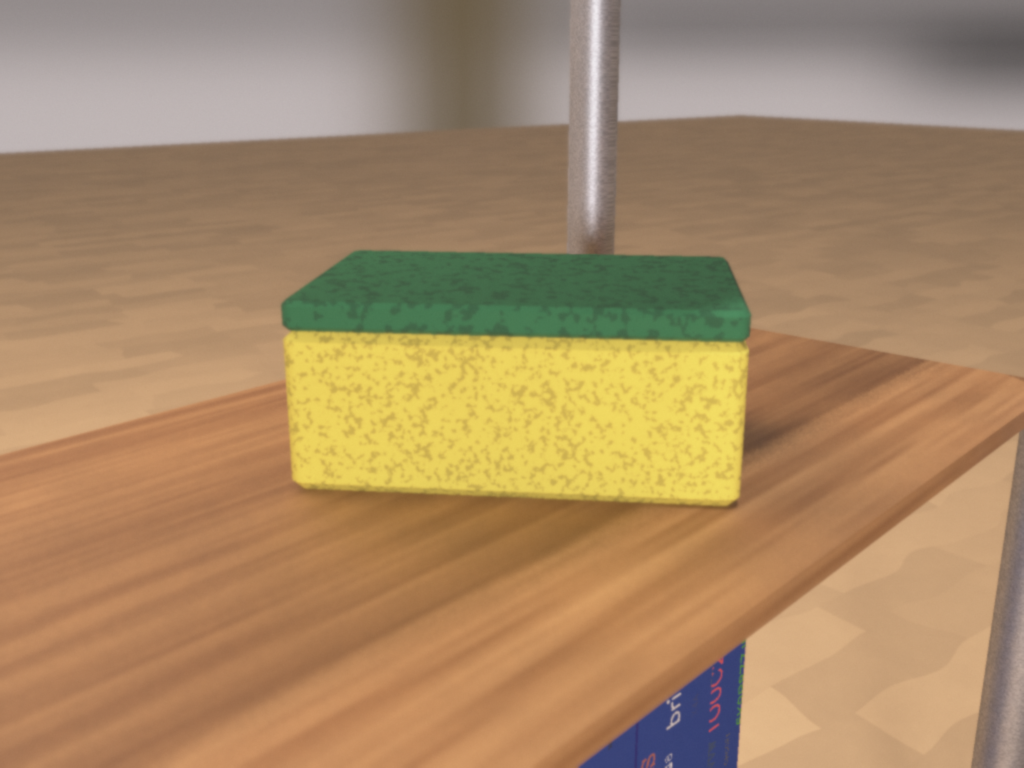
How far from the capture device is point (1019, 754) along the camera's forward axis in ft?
1.022

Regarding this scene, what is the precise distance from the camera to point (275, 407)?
27.0cm

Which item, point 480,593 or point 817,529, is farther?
point 817,529

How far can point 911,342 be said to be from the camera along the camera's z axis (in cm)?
129.2

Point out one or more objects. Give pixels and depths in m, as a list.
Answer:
- sponge [520, 376]: 0.205 m

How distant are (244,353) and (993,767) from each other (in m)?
1.048

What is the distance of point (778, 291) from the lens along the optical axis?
61.83 inches

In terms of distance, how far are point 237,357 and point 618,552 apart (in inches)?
43.15

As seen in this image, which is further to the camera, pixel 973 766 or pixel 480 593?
pixel 973 766

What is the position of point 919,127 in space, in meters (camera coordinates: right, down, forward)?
(1.905, -1.199, 5.037)

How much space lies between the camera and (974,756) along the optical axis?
32.2 centimetres

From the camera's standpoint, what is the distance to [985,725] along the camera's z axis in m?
0.316

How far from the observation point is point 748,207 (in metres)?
2.428

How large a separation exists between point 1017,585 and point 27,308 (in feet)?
4.696

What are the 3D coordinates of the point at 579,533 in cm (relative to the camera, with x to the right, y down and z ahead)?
(1.2, 2.8, 19.8)

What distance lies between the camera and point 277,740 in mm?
139

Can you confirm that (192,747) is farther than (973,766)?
No

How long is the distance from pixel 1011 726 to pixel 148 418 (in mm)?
253
